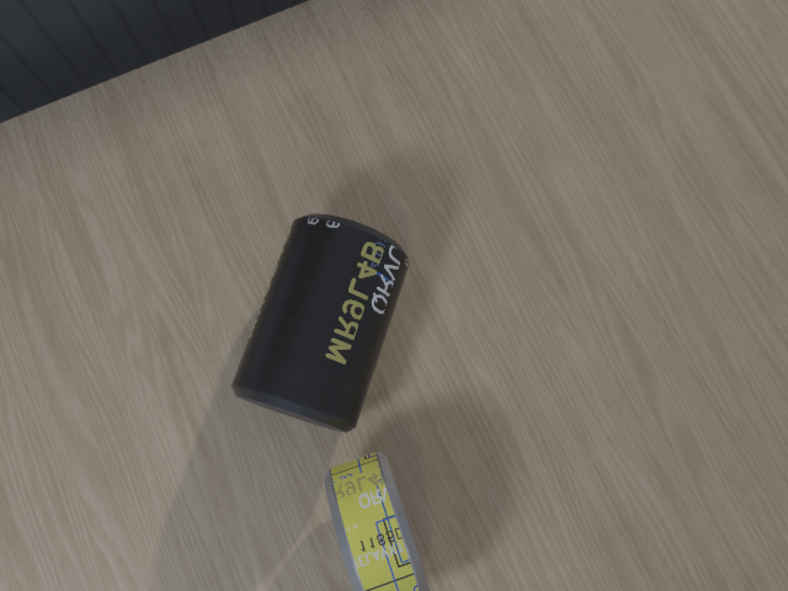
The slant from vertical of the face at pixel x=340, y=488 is 45 deg.
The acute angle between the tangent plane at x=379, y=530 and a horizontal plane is 7 deg.
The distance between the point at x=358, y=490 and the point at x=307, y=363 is 7 cm.
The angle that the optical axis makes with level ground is 76 deg.
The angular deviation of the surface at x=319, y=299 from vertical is 89 deg.
